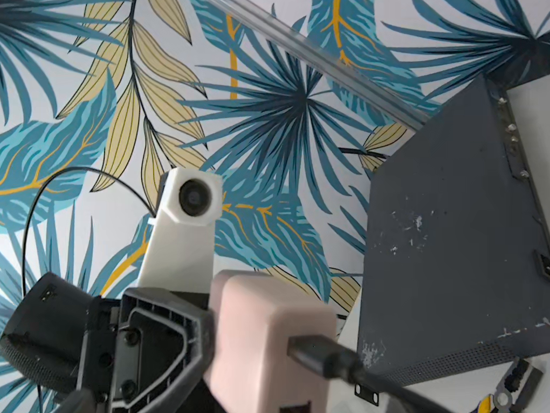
The camera depth at the spot at (55, 110) is 69 centimeters.
For the spot at (172, 177) versus the spot at (199, 144), the deeper object is the spot at (199, 144).
From the look of it, the spot at (336, 113) is 85 centimeters from the camera.
